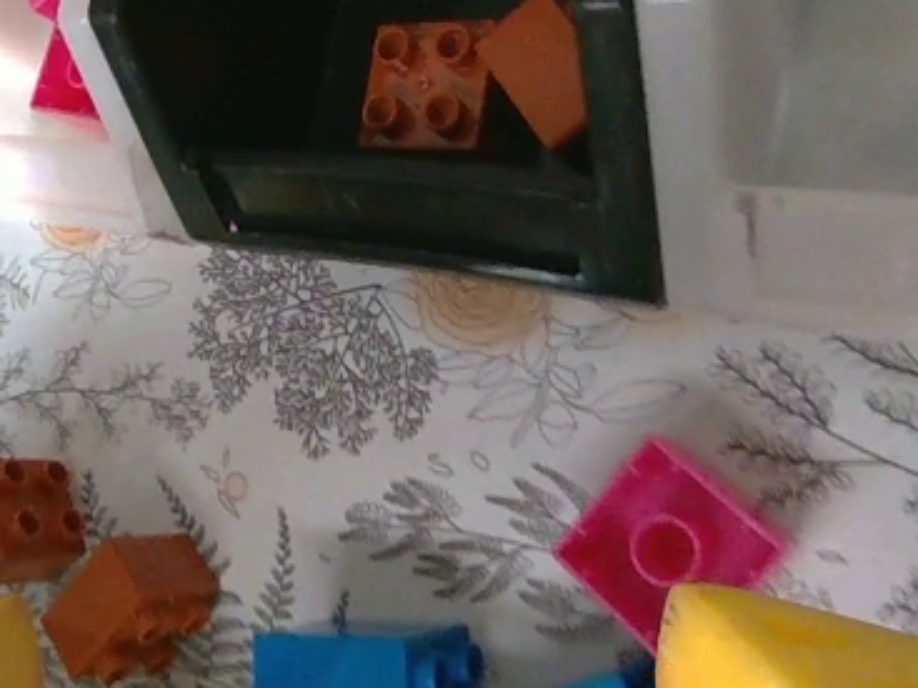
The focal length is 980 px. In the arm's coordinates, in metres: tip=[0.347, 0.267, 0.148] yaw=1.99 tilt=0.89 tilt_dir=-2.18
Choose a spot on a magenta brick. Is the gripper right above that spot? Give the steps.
Magenta brick: pixel (666, 526)
Going straight down, the gripper lands at: (692, 591)
Error right in the picture ≈ 0.002 m
Error up in the picture ≈ 0.012 m
Picture right, in the arm's axes = (cos(yaw), sin(yaw)) = (cos(1.99), sin(1.99)) = (-0.407, 0.913)
Picture up, in the arm's axes = (-sin(yaw), cos(yaw)) = (-0.913, -0.407)
Move = error right · picture right + error up · picture up = 0.002 · (-0.407, 0.913) + 0.012 · (-0.913, -0.407) = (-0.012, -0.003) m
Target = tip + move = (0.347, 0.267) + (-0.012, -0.003) = (0.335, 0.264) m
Distance to move = √((-0.012)² + (-0.003)²) = 0.012 m
Lined up (within 0.02 m)? 0.012 < 0.02, so yes
